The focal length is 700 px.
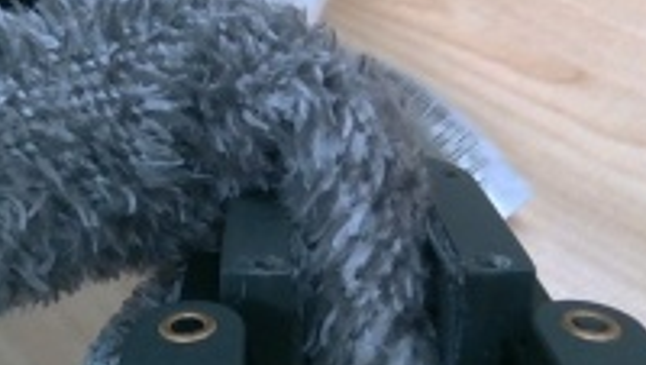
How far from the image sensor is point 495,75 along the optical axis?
0.662 ft

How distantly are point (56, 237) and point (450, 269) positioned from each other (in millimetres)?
51

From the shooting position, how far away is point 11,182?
0.292ft

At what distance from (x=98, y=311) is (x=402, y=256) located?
0.121 m

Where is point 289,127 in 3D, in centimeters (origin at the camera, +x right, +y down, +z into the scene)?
(-0.4, -0.7, 9.0)

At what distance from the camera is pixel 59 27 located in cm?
9.8

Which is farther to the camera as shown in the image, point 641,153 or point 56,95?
point 641,153

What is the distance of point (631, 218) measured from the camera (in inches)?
7.06

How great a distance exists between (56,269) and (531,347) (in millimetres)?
61

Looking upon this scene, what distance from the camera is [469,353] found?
0.077 meters

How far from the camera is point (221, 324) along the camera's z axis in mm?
71

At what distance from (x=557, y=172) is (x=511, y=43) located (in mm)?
43

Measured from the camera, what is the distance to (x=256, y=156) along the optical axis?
92mm

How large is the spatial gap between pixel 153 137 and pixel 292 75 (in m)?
0.020

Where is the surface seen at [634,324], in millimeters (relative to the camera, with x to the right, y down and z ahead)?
(32, 14, 73)

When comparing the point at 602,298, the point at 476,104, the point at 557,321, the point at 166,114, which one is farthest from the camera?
the point at 476,104

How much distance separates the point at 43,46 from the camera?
0.311 ft

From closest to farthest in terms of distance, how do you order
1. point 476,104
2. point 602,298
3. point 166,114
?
1. point 166,114
2. point 602,298
3. point 476,104

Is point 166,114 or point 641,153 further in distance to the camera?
point 641,153

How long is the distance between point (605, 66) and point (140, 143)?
15.1cm

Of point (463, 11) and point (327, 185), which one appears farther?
point (463, 11)

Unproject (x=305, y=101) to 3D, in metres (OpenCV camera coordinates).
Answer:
(-0.002, -0.010, 0.091)

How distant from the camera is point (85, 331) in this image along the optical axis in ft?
0.587
